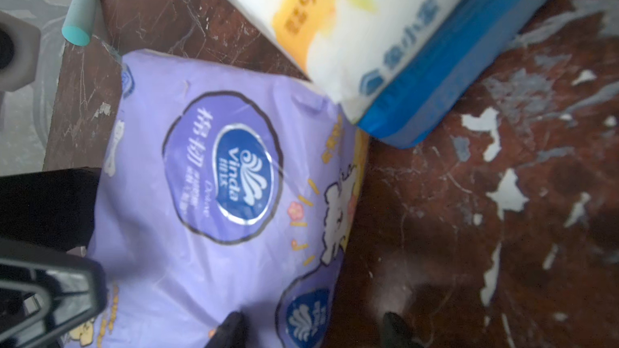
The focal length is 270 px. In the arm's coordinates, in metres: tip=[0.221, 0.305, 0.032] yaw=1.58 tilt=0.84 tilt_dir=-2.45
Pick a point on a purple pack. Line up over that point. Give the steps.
Purple pack: pixel (205, 185)
Spot straight below the gripper: (313, 324)
Gap right in the picture ≈ -0.024 m
Gap up in the picture ≈ 0.044 m
Picture right, in the arm's axes = (cos(yaw), sin(yaw)) = (cos(1.58), sin(1.58)) = (-0.009, 1.000)
Picture up, in the arm's axes = (-sin(yaw), cos(yaw)) = (-1.000, -0.009)
Move = gap right * picture right + gap up * picture up = -0.024 * (-0.009, 1.000) + 0.044 * (-1.000, -0.009) = (-0.044, -0.024) m
Target = tip + move = (0.221, 0.305) + (-0.044, -0.024) = (0.177, 0.281) m
Length of the move = sqrt((-0.044)^2 + (-0.024)^2) = 0.050 m
Already lined up (within 0.02 m)? 0.050 >= 0.02, so no
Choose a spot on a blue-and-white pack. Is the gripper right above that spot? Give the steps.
Blue-and-white pack: pixel (372, 29)
Spot straight below the gripper: (313, 324)
Gap right in the picture ≈ 0.041 m
Gap up in the picture ≈ 0.068 m
Picture right, in the arm's axes = (cos(yaw), sin(yaw)) = (cos(1.58), sin(1.58)) = (-0.009, 1.000)
Picture up, in the arm's axes = (-sin(yaw), cos(yaw)) = (-1.000, -0.009)
Move = gap right * picture right + gap up * picture up = 0.041 * (-0.009, 1.000) + 0.068 * (-1.000, -0.009) = (-0.068, 0.040) m
Target = tip + move = (0.221, 0.305) + (-0.068, 0.040) = (0.153, 0.345) m
Length of the move = sqrt((-0.068)^2 + 0.040^2) = 0.079 m
Lined up (within 0.02 m)? 0.079 >= 0.02, so no
